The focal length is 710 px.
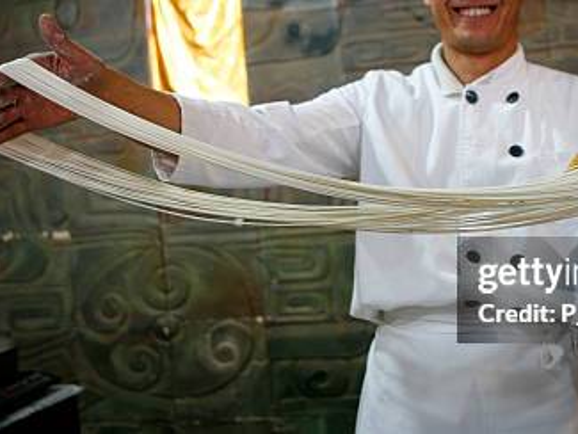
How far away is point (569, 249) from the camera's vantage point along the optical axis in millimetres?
1069

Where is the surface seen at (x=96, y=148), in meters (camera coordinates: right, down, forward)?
(-0.53, -0.19, 2.04)

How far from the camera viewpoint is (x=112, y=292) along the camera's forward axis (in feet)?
6.73

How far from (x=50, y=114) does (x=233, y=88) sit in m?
0.96

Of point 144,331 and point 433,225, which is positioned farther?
point 144,331

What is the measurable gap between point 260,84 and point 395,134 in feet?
2.63

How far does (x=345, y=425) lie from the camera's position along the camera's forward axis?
1.96 metres

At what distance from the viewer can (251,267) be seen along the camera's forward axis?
1.99m

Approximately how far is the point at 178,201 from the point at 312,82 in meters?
1.03

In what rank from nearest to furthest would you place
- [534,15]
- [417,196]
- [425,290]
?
[417,196]
[425,290]
[534,15]

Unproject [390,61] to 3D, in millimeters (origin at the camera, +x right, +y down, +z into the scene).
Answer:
(268, -411, 1855)

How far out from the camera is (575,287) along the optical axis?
42.5 inches

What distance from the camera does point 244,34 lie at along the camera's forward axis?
1881 mm

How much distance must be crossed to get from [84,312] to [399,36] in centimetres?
116

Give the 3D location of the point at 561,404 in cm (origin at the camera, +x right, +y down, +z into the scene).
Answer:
(44, 31, 111)

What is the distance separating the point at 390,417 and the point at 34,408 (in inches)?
35.4

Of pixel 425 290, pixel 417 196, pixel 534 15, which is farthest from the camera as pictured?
pixel 534 15

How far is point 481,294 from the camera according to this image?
109 cm

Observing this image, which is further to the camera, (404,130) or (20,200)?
(20,200)

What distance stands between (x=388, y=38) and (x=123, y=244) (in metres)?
0.93

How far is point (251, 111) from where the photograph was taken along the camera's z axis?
1.09 metres

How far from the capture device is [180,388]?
2.04 metres
